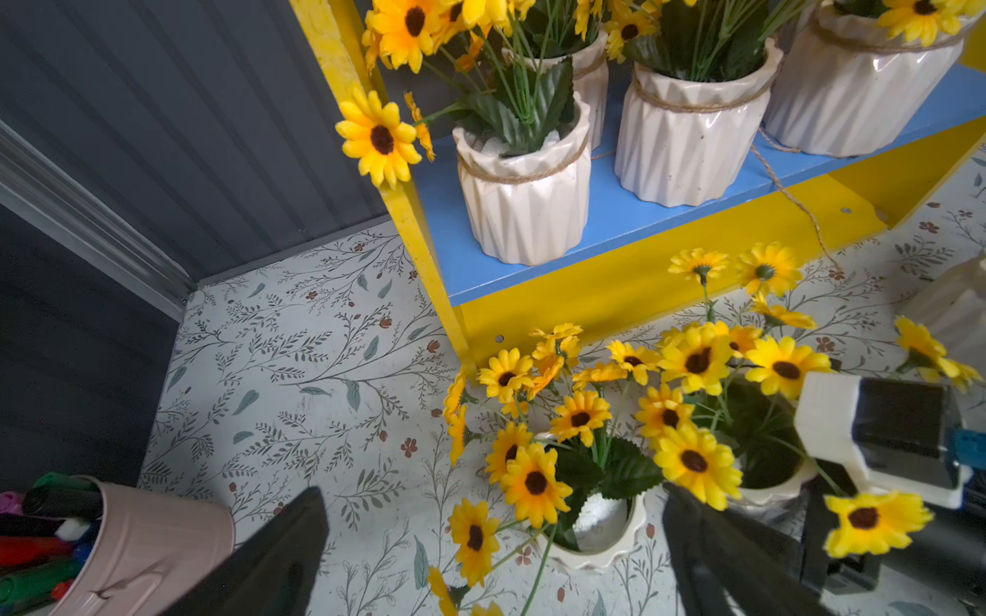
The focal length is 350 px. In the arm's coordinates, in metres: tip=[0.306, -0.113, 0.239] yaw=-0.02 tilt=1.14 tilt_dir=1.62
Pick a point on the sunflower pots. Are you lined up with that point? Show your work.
Sunflower pots: at (597, 538)
Going straight down, the gripper lands at: (534, 562)
Offset right in the picture: about 0.045 m
Offset up in the picture: about 0.009 m
Picture right, in the arm's axes = (cos(yaw), sin(yaw)) = (cos(-0.02), sin(-0.02)) = (1.000, -0.020)
Picture up, in the arm's axes = (-sin(yaw), cos(yaw)) = (0.020, 1.000)
Move = offset right * picture right + offset up * picture up = 0.045 * (1.000, -0.020) + 0.009 * (0.020, 1.000) = (0.045, 0.008) m
Goal = tip + move = (0.306, -0.113) + (0.045, 0.008) = (0.351, -0.105) m
Distance to move = sqrt(0.045^2 + 0.008^2) = 0.046 m
Lined up (within 0.02 m)? 0.046 >= 0.02, so no
